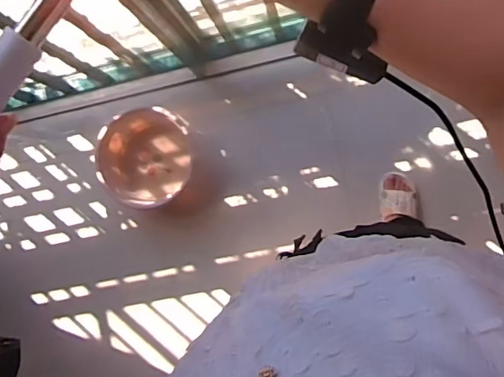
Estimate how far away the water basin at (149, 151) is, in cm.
143.8
